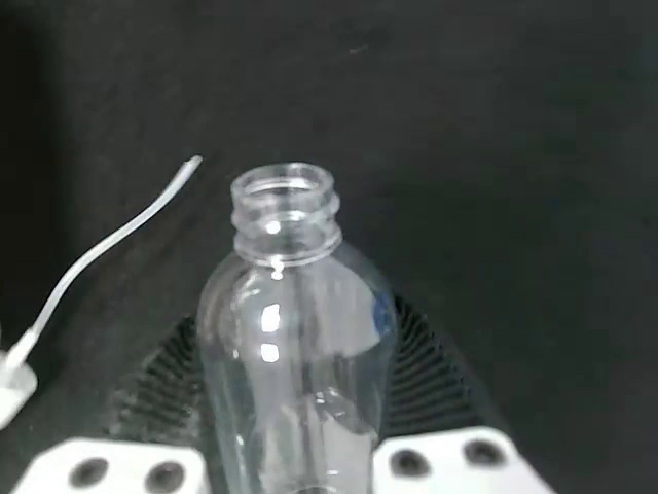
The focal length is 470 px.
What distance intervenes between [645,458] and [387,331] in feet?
0.58

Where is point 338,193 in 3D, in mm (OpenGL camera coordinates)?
(7, 20, -197)

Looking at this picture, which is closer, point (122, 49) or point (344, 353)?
point (344, 353)

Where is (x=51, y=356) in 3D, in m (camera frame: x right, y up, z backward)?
(-0.106, -0.045, -0.183)

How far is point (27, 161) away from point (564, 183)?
0.22 meters

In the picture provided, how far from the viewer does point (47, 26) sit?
0.19 meters

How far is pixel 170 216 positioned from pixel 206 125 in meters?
0.04

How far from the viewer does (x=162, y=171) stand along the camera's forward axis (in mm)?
189

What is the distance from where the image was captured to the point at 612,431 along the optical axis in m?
0.21

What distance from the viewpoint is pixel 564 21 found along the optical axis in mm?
206

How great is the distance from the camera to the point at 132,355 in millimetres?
186

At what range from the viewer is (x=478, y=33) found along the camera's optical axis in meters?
0.20

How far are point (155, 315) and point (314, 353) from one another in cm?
10.3

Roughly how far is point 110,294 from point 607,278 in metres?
0.21

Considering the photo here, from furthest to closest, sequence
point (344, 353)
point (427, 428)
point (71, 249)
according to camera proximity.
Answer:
point (71, 249) > point (344, 353) > point (427, 428)

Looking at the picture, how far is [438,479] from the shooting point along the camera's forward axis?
7.4cm

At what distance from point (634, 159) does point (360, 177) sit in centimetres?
12.4

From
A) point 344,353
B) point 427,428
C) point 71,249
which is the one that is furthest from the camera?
point 71,249

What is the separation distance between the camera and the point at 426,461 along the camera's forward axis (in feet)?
0.25

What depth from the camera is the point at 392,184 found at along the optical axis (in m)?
0.20

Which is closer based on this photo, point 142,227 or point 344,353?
point 344,353

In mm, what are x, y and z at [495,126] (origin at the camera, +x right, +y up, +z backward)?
(75, 50, -203)

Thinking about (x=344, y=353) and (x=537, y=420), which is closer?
(x=344, y=353)
